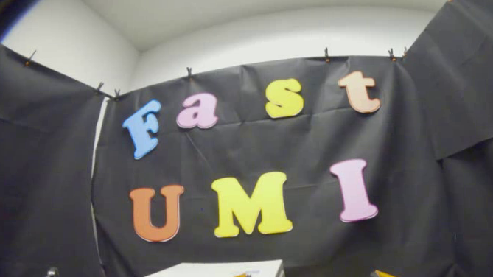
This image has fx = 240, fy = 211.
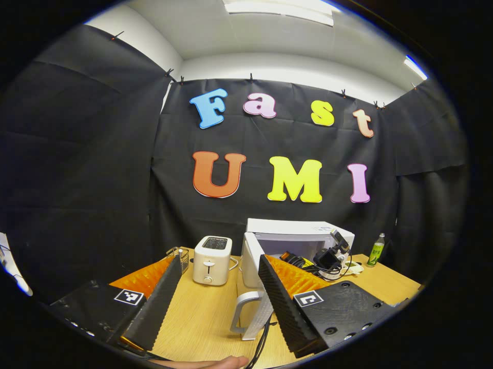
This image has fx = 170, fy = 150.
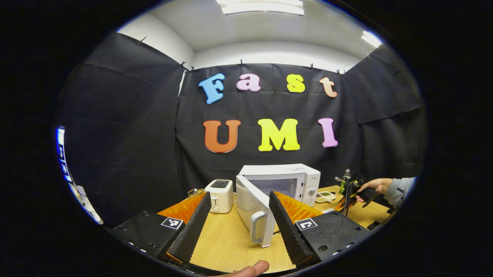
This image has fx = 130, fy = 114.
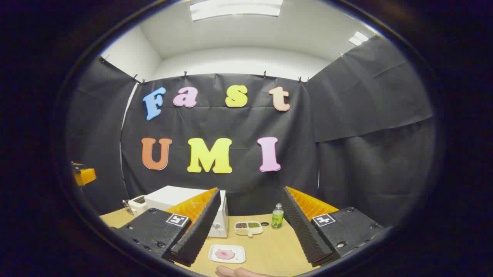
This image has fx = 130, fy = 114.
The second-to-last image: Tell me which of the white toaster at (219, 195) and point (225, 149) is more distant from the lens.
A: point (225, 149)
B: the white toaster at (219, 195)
A
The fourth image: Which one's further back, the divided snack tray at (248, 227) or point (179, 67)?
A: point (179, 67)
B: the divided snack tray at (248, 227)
A
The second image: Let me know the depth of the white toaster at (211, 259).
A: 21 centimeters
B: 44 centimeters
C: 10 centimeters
B
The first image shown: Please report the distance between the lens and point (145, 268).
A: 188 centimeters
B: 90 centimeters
B
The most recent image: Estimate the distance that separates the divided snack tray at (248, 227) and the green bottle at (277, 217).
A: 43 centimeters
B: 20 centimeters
B
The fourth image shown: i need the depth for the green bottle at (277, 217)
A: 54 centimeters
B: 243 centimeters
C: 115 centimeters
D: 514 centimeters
A
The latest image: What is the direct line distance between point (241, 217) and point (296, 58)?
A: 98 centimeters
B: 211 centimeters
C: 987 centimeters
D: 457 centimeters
B
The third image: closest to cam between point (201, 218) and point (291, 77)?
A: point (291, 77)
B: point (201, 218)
B
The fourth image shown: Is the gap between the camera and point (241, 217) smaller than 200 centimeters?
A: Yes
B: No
A
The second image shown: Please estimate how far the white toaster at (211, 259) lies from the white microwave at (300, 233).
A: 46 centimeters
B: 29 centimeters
B
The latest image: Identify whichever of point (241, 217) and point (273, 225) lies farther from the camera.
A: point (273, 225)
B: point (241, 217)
B
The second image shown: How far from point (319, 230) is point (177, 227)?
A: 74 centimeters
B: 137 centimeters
A
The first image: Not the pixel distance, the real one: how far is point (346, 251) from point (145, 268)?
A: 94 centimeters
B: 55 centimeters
A
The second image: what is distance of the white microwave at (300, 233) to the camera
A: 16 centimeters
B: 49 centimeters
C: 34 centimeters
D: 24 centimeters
B
